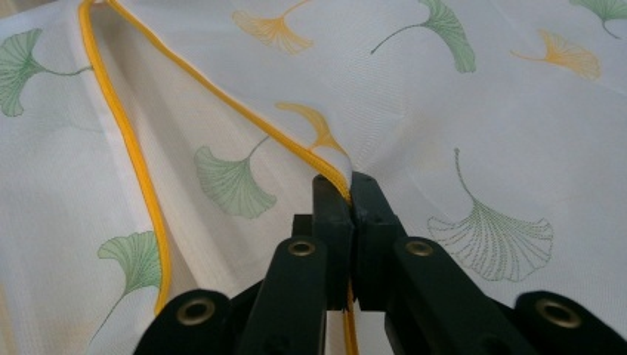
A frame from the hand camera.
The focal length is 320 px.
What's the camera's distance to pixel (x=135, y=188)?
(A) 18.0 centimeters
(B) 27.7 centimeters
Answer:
A
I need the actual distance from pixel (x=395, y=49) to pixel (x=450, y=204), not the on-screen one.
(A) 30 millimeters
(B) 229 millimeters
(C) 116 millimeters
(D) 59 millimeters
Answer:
C
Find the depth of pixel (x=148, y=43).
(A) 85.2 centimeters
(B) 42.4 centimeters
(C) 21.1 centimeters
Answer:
C
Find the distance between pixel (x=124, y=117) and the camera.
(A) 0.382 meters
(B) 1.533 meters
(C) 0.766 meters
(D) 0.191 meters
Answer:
D
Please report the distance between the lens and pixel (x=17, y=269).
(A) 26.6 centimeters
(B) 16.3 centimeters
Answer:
B
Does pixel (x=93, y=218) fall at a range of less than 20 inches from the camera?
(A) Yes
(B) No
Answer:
A
